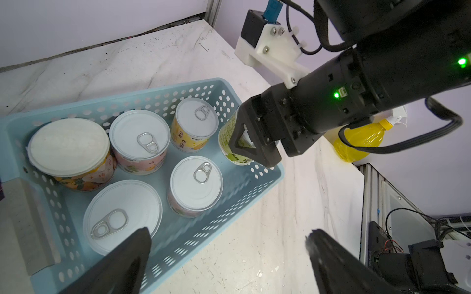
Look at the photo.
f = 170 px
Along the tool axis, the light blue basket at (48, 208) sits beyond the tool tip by 0.060 m.
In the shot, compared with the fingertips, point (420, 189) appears higher.
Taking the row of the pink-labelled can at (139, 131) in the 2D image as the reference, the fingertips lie below it.
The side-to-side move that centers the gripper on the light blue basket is 0.186 m to the left.
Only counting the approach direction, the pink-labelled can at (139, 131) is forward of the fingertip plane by 0.154 m.
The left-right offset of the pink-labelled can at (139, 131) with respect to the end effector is 0.129 m to the left.
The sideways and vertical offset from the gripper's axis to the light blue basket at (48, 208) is 0.186 m to the left and 0.042 m down.
